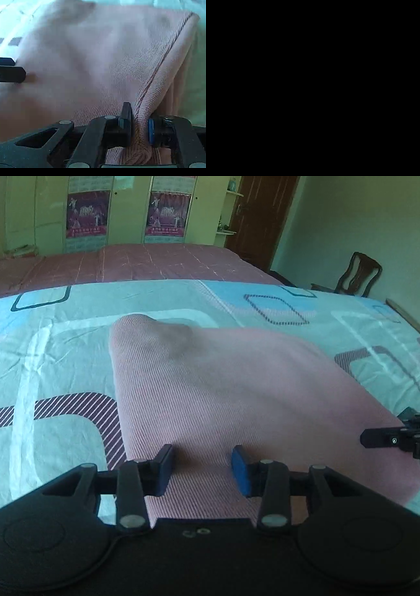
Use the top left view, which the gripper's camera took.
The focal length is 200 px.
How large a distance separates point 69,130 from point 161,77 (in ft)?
0.343

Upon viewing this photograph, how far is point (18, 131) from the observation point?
179 mm

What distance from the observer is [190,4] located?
0.297 metres

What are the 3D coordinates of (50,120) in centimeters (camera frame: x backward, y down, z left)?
(-18.0, 3.3, 4.8)

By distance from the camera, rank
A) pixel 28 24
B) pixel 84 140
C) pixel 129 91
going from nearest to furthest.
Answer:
pixel 84 140 → pixel 129 91 → pixel 28 24

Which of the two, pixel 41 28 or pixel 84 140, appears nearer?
pixel 84 140

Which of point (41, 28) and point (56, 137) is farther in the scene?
point (41, 28)

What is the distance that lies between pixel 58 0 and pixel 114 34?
15.8cm

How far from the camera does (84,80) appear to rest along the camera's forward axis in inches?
7.87

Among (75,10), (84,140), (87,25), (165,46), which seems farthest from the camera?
(75,10)

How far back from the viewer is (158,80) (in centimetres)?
16.6

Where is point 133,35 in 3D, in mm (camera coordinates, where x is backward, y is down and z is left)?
(-241, -58, -37)

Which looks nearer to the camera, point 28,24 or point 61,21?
point 61,21

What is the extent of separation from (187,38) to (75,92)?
0.124 metres

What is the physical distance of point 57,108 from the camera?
18.6cm

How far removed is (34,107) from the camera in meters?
0.190

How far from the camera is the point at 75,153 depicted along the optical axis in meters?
0.070

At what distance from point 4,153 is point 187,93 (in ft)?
0.646

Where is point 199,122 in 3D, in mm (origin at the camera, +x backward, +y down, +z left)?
(-191, 42, -96)

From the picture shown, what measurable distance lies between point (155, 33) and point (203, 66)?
2.81 inches

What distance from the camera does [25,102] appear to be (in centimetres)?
19.4

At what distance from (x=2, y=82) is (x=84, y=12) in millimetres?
169

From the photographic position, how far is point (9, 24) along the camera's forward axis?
0.425 meters
